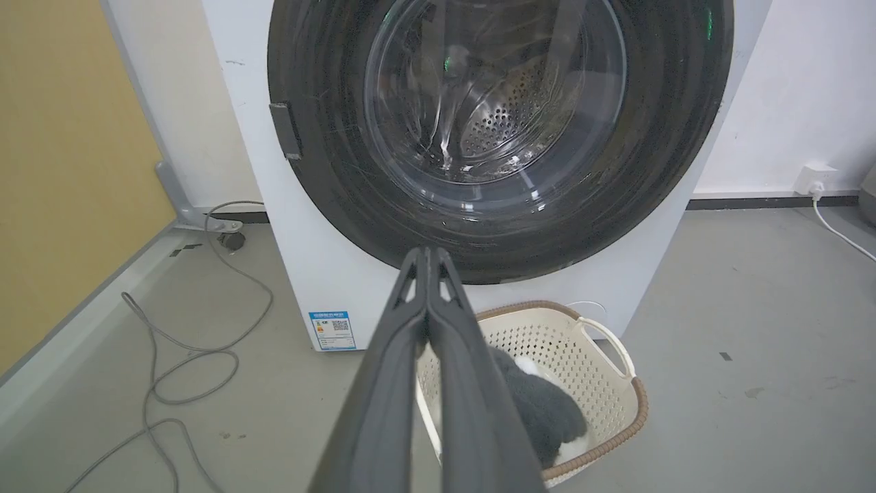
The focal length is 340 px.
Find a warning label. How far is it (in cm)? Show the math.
Pixel: (330, 322)
Endpoints: (315, 331), (351, 329)
Apparent size = √((351 - 315)² + (331 - 329)²) = 36 px
Physical size ≈ 6.8 cm
Depth = focal length × physical size / apparent size = 340 × 6.8 / 36 = 64.2 cm
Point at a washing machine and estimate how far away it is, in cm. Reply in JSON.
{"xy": [491, 129], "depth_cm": 46.4}
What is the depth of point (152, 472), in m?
0.51
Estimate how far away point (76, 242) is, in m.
0.70
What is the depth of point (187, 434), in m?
0.56
